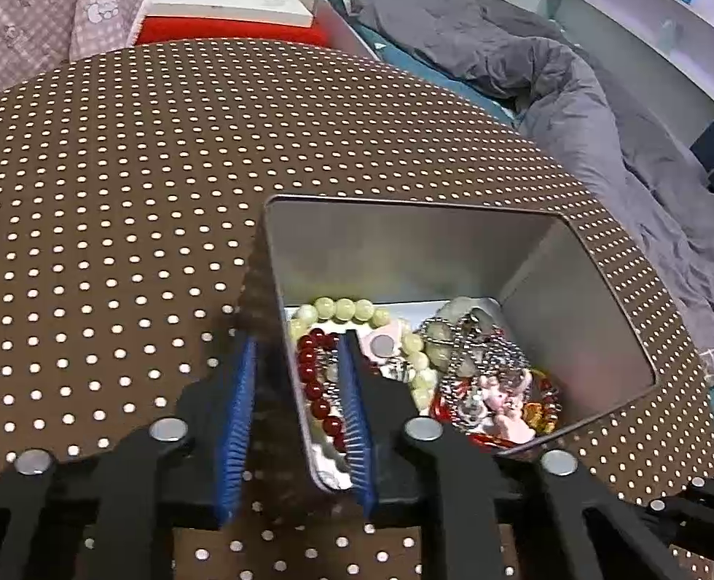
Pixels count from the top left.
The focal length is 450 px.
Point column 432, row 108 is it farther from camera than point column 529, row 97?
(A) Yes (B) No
B

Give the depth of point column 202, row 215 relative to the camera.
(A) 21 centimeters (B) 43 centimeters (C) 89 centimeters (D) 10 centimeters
A

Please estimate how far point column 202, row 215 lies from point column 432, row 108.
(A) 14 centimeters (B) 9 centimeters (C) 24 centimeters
C

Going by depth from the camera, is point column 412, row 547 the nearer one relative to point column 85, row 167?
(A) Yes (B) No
A

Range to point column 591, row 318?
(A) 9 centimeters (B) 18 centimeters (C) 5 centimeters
B

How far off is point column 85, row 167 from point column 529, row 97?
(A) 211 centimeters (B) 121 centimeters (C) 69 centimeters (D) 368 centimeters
B

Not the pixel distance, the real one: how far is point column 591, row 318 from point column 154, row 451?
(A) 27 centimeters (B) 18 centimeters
B

